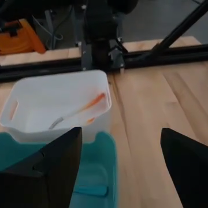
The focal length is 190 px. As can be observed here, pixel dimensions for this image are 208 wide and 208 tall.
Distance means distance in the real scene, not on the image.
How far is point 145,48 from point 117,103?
0.925 ft

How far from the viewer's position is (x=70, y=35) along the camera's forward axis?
9.811 feet

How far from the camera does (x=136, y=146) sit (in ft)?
1.126

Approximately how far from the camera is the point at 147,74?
0.527m

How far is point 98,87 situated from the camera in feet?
1.379

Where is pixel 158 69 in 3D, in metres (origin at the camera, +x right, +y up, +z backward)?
(0.159, 0.100, -0.542)

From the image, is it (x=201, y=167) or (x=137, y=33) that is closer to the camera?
(x=201, y=167)

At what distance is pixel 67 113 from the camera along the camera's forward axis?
41.8 cm

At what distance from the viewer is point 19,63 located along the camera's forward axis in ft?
1.945

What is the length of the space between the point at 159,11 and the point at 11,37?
8.383ft

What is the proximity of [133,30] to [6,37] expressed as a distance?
67.51 inches

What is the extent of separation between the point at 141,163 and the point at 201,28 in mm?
2801

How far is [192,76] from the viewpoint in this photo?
0.504 meters

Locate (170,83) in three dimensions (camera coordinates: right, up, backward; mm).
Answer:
(175, 54, -486)

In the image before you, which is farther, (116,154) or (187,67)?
(187,67)

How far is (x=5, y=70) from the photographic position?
1.887 feet

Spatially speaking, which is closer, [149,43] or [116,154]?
[116,154]

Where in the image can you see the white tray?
(59,101)
